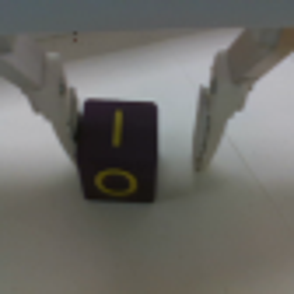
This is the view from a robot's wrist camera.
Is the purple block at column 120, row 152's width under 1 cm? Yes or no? no
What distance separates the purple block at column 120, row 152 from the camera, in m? 0.141 m
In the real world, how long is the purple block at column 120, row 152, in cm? 4.4 cm
